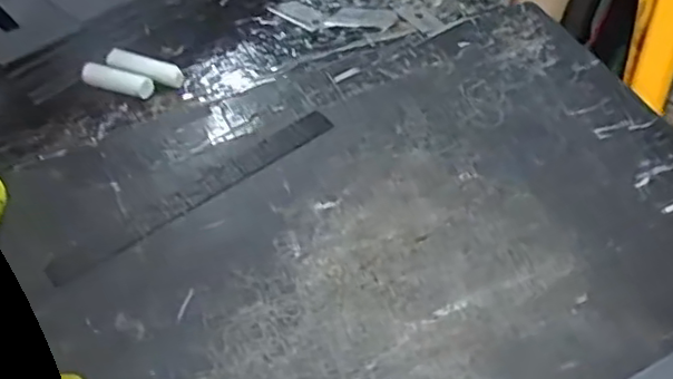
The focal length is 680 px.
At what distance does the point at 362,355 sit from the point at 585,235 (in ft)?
0.364

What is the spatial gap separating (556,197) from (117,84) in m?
0.244

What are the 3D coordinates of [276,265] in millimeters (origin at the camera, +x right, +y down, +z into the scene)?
(-25, 32, 283)

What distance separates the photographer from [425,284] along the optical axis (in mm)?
278

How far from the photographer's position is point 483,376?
0.252 meters

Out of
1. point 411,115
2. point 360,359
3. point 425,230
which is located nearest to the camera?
point 360,359

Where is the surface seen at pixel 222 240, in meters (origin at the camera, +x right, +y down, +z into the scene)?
(-0.049, 0.022, 0.293)

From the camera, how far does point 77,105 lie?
38.0cm

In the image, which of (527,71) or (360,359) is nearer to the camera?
(360,359)

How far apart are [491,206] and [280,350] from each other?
0.115m

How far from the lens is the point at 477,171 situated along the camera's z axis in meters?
0.316

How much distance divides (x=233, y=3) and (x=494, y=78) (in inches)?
7.08

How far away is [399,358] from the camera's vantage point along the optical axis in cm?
25.7

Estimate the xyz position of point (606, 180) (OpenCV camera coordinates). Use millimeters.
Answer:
(124, -4, 312)

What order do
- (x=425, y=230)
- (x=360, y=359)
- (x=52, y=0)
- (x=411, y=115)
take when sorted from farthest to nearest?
(x=52, y=0), (x=411, y=115), (x=425, y=230), (x=360, y=359)

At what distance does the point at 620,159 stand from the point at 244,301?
0.188 metres

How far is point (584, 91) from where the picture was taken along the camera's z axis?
13.88 inches

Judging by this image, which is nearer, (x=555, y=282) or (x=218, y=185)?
(x=555, y=282)

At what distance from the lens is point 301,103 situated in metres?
0.344

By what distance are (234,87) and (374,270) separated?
0.501 feet

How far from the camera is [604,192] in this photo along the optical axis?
0.308 metres

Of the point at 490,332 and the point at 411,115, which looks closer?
the point at 490,332

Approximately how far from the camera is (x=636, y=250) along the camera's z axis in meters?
0.286
